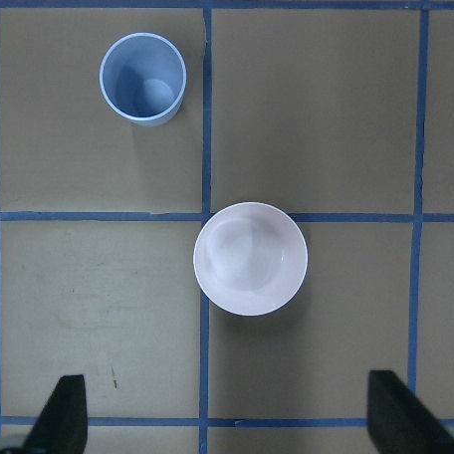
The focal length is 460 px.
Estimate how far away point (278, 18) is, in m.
0.52
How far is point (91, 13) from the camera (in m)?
0.52
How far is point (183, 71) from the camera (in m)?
0.44
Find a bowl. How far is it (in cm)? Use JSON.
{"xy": [252, 258], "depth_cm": 52.6}
